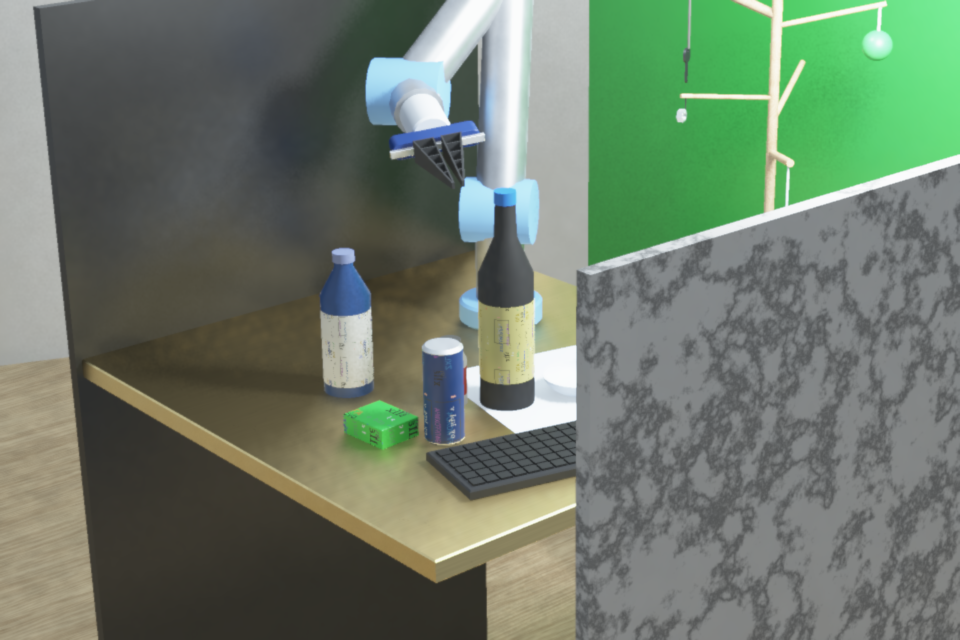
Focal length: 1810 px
**Give me the depth of the bottle at (346, 330).**
2.48 metres

**Give me the depth of the can at (443, 391).**
2.33 metres

**Give me the depth of pixel (489, 277).**
2.40 metres

**Give me the depth of pixel (133, 16).**
2.57 metres

**Give me the depth of pixel (41, 113).**
4.57 metres

